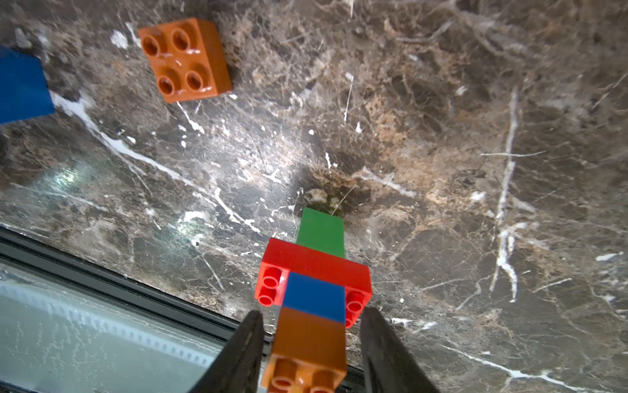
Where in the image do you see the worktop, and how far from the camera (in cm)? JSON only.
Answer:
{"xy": [442, 136], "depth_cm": 13.4}

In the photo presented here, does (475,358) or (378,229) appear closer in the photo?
(378,229)

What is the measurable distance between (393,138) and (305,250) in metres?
0.084

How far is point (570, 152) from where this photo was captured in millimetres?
131

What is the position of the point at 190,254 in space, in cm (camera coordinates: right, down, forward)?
(-11.7, 5.3, 21.0)

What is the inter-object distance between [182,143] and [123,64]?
5.1 centimetres

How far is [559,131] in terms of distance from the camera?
126 millimetres

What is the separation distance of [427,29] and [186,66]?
0.122 meters

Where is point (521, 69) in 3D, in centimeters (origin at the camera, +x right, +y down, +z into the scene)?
(10.8, -6.1, 11.4)

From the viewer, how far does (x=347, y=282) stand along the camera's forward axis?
12.2 centimetres

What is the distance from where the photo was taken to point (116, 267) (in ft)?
0.758

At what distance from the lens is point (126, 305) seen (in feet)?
0.868

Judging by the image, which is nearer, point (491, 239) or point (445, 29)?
point (445, 29)

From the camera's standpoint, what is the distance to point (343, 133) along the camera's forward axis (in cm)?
13.9

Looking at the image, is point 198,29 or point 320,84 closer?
point 198,29

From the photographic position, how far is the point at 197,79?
11.5 centimetres

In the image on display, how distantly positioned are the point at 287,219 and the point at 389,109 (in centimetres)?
10.4

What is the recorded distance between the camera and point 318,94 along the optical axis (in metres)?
0.129
